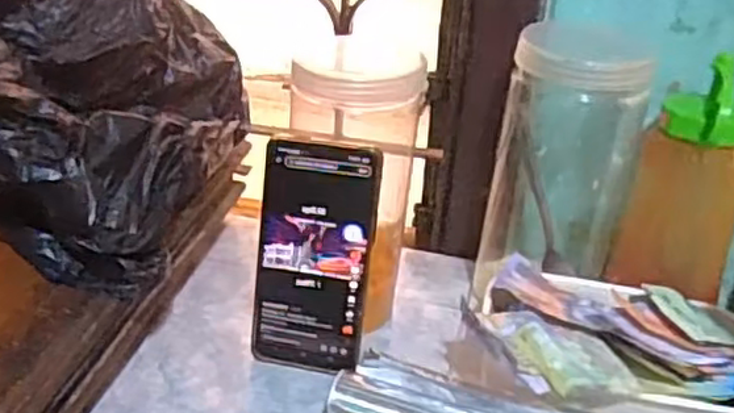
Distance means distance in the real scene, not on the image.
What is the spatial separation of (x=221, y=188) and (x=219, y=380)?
184mm

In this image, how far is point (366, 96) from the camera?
1.793ft

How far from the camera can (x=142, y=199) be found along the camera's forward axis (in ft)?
1.69

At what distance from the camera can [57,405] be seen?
18.17 inches

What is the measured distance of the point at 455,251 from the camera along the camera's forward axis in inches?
29.26

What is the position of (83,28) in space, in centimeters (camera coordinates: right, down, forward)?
(-21.3, -13.5, 57.5)

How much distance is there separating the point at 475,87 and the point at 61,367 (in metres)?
0.40

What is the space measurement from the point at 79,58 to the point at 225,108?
14.7 centimetres

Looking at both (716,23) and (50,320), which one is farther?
(716,23)

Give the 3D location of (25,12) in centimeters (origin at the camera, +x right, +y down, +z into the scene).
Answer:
(-24.7, -14.2, 54.7)

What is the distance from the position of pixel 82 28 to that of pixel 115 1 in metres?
0.03

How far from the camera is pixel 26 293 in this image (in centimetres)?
49.9

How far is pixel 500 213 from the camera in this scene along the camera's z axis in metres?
0.66

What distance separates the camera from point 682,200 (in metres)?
0.61

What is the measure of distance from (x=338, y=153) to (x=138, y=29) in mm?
185

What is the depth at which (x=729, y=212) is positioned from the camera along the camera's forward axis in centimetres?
61.5

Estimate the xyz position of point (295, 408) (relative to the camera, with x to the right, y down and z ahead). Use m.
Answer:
(-0.050, 0.137, 0.544)

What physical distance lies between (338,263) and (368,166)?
0.236 ft

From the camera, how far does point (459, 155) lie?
715mm
